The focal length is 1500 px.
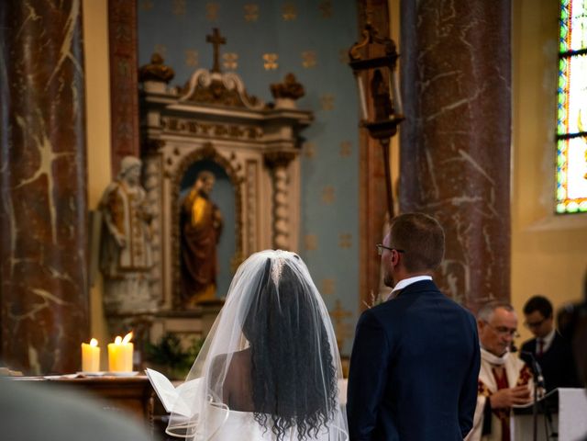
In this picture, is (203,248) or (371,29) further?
(203,248)

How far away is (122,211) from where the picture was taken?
16.4 metres

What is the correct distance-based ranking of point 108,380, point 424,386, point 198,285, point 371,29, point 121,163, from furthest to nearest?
point 198,285 > point 121,163 > point 371,29 > point 108,380 > point 424,386

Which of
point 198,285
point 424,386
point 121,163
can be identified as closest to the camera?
point 424,386

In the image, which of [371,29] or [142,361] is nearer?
[371,29]

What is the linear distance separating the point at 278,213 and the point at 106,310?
4720 mm

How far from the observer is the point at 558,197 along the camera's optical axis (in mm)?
18217

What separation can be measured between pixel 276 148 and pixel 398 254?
1583cm

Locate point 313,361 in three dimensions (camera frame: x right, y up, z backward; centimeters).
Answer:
(7, -48, -507)

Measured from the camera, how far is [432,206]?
9578mm

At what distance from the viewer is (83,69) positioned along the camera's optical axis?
13.2 meters

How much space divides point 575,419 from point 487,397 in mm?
677

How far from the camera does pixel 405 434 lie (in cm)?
512

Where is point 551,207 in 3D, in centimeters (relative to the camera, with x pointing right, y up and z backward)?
(312, 16, -1817)

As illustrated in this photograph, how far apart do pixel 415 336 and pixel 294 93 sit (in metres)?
15.7

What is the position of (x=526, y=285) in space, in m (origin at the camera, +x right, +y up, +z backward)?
(2.76, -0.77, -17.84)

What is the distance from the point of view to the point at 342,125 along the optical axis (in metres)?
21.5

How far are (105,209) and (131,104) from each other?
6.02 ft

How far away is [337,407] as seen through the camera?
5.26m

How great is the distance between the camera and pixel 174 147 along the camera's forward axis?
65.4 ft

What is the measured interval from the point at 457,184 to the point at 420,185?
310 millimetres

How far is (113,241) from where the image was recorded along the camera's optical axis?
54.4ft

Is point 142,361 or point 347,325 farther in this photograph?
point 347,325
